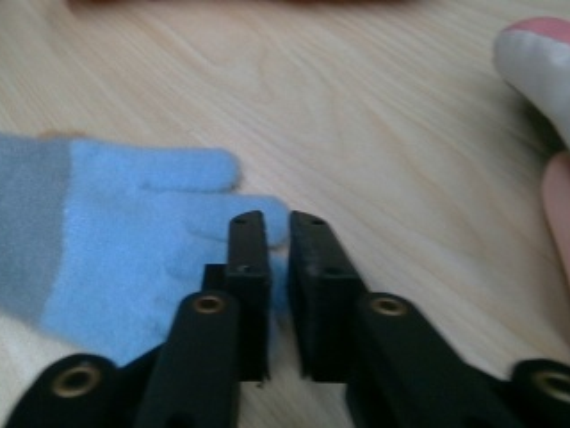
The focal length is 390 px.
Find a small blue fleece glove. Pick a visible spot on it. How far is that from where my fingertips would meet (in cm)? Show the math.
Where the fingertips would meet: pixel (266, 243), depth ~ 11.2 cm
Small blue fleece glove: pixel (72, 227), depth ~ 12.2 cm
Ahead = object depth - fingertip depth = 12.2 - 11.2 = 1.0 cm
Right of the fingertips ~ -6.1 cm
Down from the fingertips ~ -0.4 cm
Straight-line distance = sqrt(ahead**2 + right**2 + down**2) = sqrt(1.0**2 + (-6.1)**2 + (-0.4)**2) = 6.2 cm
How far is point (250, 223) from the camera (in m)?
0.10
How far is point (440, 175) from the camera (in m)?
0.14
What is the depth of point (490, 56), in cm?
16.1
